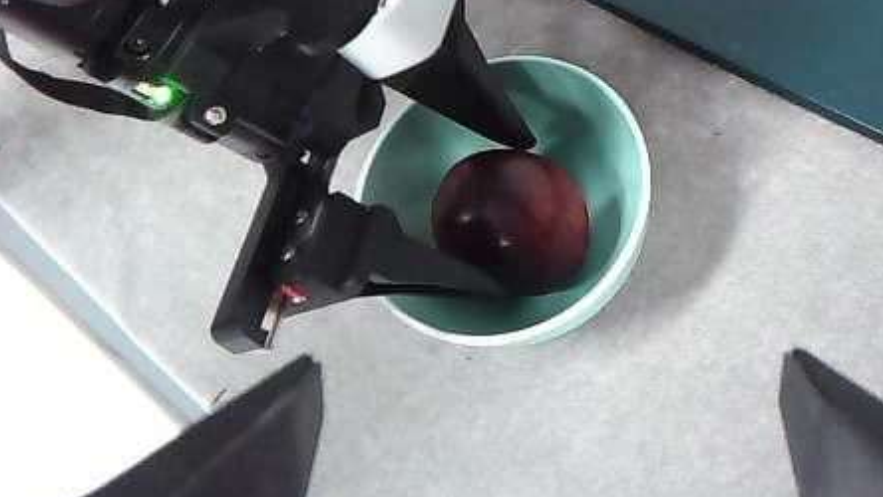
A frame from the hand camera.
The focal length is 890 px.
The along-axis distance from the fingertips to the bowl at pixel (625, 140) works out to 22.8 centimetres.
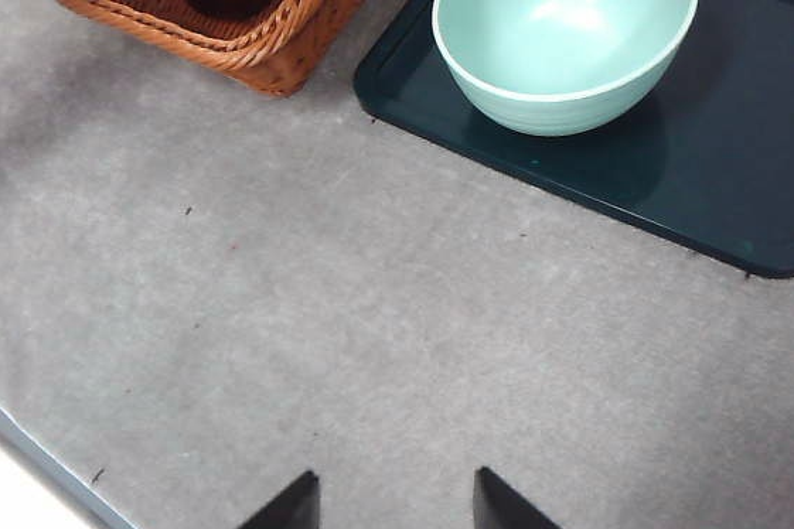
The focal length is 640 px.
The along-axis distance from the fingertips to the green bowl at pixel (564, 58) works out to 28.0 centimetres.
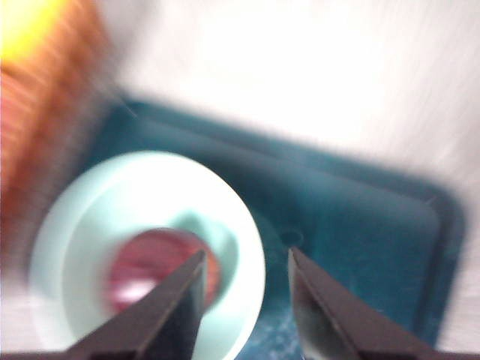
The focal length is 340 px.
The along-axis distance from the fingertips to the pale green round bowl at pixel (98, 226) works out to 8.0 centimetres.
